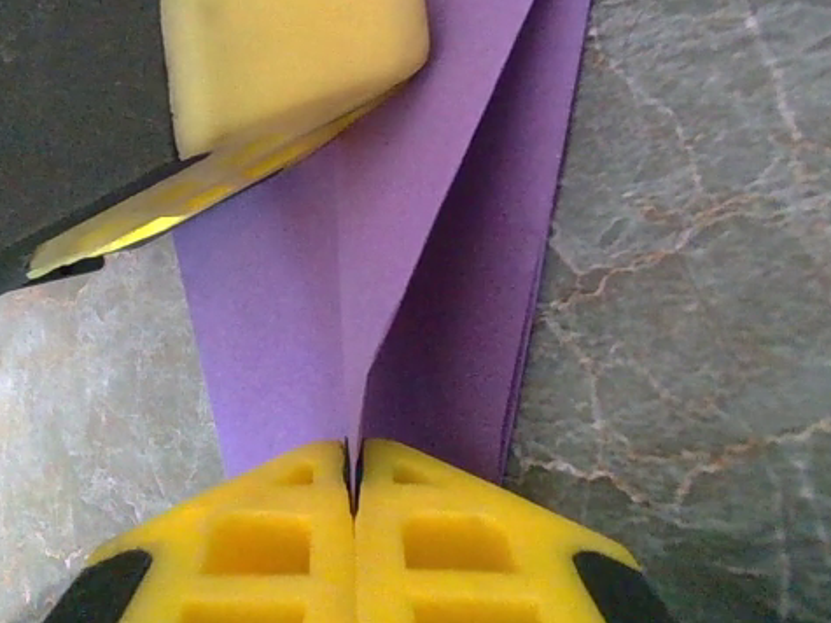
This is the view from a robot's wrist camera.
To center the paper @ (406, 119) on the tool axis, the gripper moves 1 centimeter to the right and 4 centimeters up.
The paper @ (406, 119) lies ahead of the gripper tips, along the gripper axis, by 3 centimeters.
